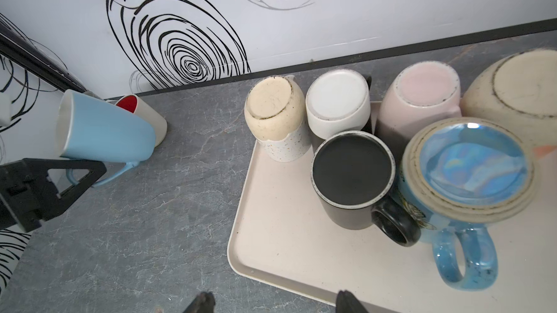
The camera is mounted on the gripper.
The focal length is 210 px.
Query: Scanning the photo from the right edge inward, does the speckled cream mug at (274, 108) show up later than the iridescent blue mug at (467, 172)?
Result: Yes
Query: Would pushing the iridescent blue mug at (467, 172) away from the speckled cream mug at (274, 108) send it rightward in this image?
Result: Yes
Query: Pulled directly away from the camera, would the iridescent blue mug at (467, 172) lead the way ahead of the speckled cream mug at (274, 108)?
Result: No
